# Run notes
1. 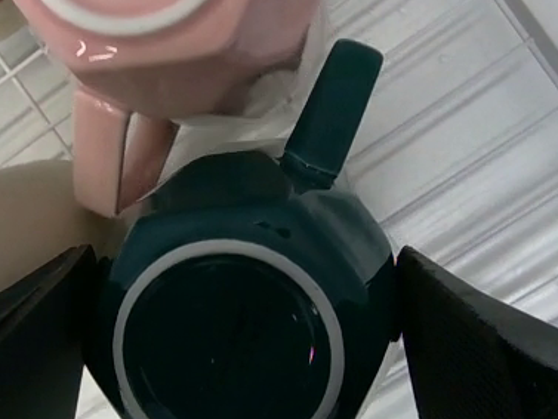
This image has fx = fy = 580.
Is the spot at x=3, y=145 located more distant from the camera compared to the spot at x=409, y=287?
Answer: Yes
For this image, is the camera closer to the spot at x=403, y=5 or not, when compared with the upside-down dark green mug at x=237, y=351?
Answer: No
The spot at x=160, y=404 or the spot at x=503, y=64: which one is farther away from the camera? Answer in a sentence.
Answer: From the camera's viewpoint, the farther of the spot at x=160, y=404 and the spot at x=503, y=64 is the spot at x=503, y=64.
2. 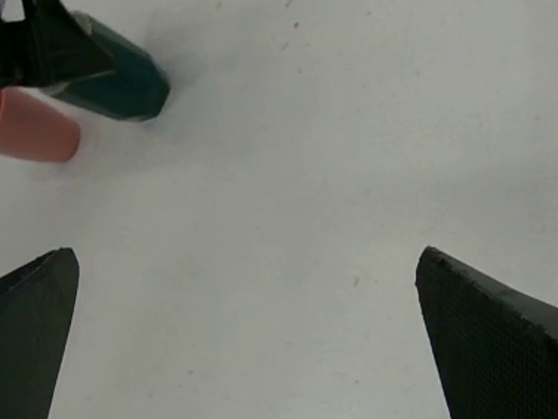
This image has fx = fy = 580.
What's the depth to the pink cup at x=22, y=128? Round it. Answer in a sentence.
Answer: The distance from the camera to the pink cup at x=22, y=128 is 60 cm.
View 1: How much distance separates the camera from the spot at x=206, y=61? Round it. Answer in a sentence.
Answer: From the lens, the spot at x=206, y=61 is about 12 cm away.
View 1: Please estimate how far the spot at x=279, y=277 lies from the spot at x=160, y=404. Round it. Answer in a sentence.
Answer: The spot at x=279, y=277 and the spot at x=160, y=404 are 4 cm apart.
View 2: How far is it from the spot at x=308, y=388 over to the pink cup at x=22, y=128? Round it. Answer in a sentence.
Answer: Measured in 3D, the distance from the spot at x=308, y=388 to the pink cup at x=22, y=128 is 40 cm.
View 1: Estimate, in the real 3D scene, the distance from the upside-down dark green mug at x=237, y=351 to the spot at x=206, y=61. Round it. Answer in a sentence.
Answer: From the upside-down dark green mug at x=237, y=351 to the spot at x=206, y=61 it is 6 cm.
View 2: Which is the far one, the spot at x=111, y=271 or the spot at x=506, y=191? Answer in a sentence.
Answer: Depth comparison of the spot at x=111, y=271 and the spot at x=506, y=191: the farther is the spot at x=111, y=271.
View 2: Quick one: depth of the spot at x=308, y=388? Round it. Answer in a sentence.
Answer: The z-distance from the camera to the spot at x=308, y=388 is 42 cm.
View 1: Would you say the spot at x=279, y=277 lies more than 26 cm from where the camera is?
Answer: No
